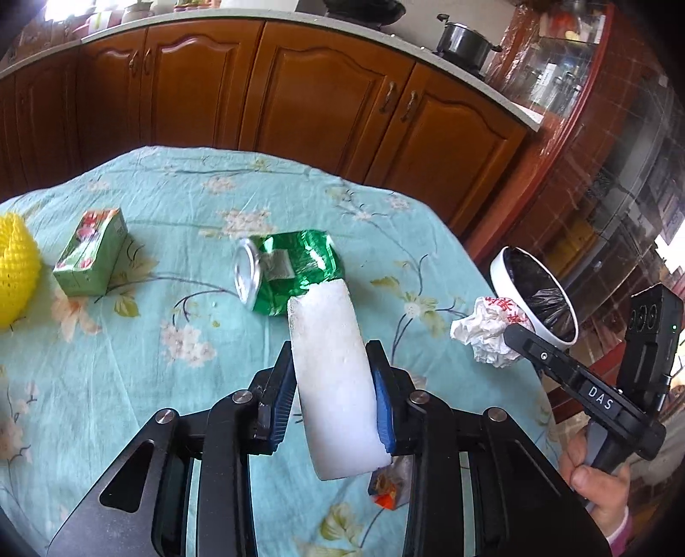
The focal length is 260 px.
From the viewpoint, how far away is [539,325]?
0.851ft

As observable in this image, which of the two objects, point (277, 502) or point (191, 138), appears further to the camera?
point (191, 138)

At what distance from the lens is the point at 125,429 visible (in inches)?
4.36

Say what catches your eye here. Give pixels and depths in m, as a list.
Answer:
- table (128,364): 0.138 m
- crushed can (287,272): 0.205 m
- white foam block (332,364): 0.090 m

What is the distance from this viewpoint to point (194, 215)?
25.0cm

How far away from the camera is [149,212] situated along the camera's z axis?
0.234m

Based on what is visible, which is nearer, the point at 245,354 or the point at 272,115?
the point at 245,354

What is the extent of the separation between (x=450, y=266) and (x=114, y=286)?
0.375 meters

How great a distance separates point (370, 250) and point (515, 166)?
2.917 feet

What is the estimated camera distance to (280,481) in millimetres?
125

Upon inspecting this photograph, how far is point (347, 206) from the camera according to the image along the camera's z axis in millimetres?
340

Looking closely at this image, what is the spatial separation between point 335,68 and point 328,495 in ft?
2.867

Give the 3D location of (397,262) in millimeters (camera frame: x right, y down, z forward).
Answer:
(77, -22, 294)

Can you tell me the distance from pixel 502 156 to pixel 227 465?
1.022 metres

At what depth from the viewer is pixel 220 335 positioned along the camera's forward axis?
180 millimetres

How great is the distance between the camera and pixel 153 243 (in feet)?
0.695

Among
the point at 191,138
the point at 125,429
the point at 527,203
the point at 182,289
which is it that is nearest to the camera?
the point at 125,429

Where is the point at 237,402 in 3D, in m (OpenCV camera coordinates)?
(-0.028, 0.037, 0.072)
